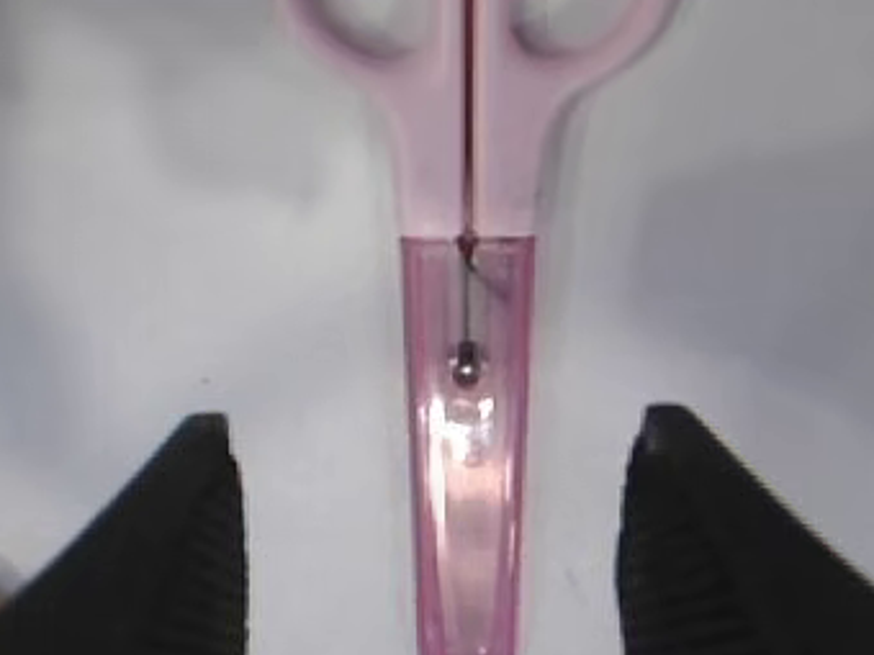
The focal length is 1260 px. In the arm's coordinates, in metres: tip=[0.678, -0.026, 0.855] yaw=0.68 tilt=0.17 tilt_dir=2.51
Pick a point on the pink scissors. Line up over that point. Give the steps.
Pink scissors: at (471, 204)
Where the gripper would land: (435, 261)
Gap right in the image: about 0.006 m
Gap up in the image: about 0.007 m
Image right, in the arm's axes = (cos(yaw), sin(yaw)) = (cos(0.68), sin(0.68)) = (0.778, 0.629)
Image up, in the arm's axes = (-sin(yaw), cos(yaw)) = (-0.629, 0.778)
Move = gap right * image right + gap up * image up = 0.006 * (0.778, 0.629) + 0.007 * (-0.629, 0.778) = (0.000, 0.009) m
New position = tip + move = (0.678, -0.026) + (0.000, 0.009) = (0.678, -0.017) m
Distance to move = sqrt(0.000^2 + 0.009^2) = 0.009 m
Lined up to begin with (within 0.02 m)? 0.009 < 0.02, so yes
